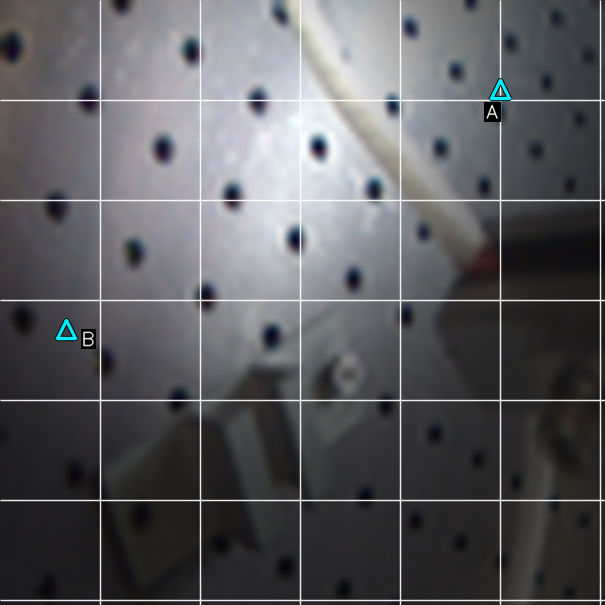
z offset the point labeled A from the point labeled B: 3.8 in
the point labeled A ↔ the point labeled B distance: 7.2 in
